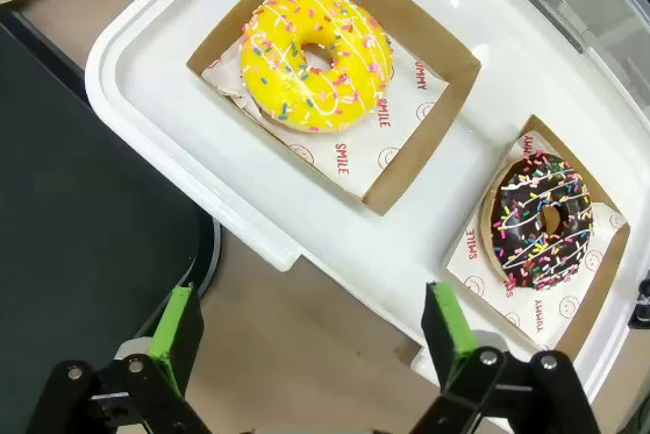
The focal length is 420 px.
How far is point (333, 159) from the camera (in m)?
0.228
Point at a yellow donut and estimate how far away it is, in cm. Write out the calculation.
Position in the image: (307, 97)
Endpoints: (242, 59), (391, 59)
Size in the image = 391 - 242 = 149 px
Real size ~ 8.1 cm
Distance from the camera = focal length * real size / size in the image = 420 * 8.1 / 149 = 22.8 cm
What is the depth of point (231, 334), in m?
0.222
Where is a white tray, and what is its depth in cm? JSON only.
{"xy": [147, 95], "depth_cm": 22.9}
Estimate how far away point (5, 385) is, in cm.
21.4
